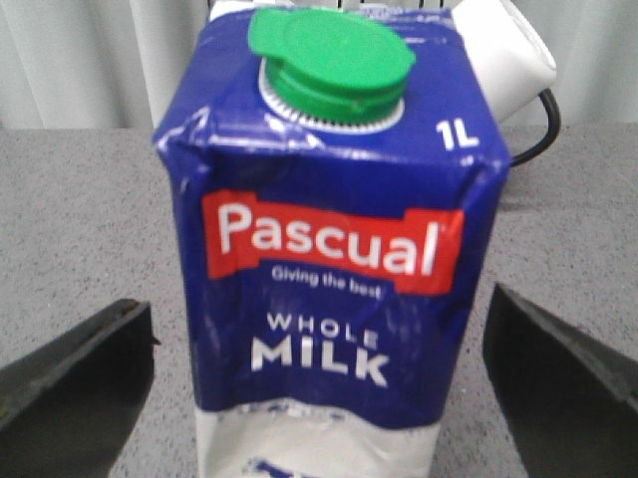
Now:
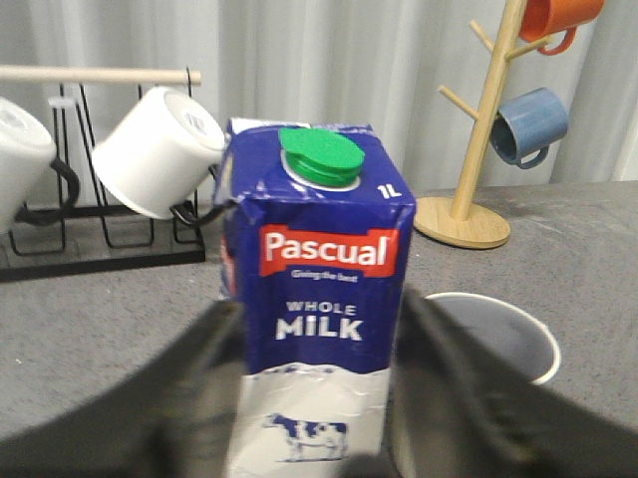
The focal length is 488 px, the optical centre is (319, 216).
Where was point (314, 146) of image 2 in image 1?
moved
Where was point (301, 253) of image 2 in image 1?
moved
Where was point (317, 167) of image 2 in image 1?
moved
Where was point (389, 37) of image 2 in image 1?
out of view
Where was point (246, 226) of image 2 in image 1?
moved
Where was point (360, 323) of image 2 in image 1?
moved
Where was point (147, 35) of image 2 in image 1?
out of view
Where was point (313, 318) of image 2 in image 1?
moved
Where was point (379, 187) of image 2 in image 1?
moved
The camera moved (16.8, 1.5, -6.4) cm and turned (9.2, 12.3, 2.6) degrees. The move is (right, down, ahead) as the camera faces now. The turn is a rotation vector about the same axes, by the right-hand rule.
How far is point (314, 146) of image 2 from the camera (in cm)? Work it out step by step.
Match in image 1: it moved, so can't triangulate
Depth ~ 19.1 cm
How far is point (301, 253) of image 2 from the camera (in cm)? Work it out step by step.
Match in image 1: it moved, so can't triangulate
Depth ~ 18.9 cm
